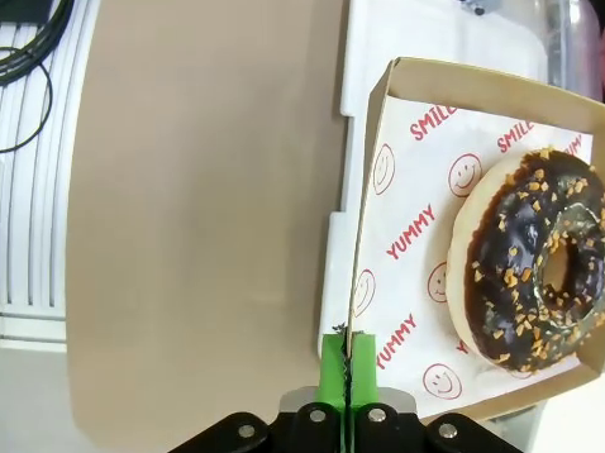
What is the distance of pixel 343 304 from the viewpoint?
1.545 feet

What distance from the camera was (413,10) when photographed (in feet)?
1.581

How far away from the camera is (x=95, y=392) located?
15.96 inches

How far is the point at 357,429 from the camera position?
0.336ft

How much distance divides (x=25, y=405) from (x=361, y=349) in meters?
1.505

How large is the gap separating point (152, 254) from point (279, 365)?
176 mm

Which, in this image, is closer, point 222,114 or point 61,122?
point 222,114

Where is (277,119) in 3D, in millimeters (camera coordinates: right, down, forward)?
(-25, -107, 450)

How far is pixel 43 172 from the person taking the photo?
1.646ft

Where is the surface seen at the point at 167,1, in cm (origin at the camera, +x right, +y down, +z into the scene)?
(-13.4, -21.8, 39.9)

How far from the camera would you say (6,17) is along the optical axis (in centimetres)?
44.9

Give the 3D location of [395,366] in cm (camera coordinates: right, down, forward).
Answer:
(3.8, 5.7, 18.0)

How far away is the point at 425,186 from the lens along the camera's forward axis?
17.8 cm

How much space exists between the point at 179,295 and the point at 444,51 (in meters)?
0.408

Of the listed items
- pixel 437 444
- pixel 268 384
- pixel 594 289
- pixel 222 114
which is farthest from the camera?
pixel 268 384

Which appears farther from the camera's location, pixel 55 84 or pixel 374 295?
pixel 55 84

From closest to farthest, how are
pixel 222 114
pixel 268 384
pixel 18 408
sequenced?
pixel 222 114, pixel 268 384, pixel 18 408

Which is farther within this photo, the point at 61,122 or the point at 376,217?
the point at 61,122

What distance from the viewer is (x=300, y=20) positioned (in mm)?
448

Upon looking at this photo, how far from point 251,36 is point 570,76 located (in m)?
0.308

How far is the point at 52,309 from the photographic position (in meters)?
0.517

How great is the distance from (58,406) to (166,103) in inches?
50.05

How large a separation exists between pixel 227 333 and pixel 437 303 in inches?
12.09
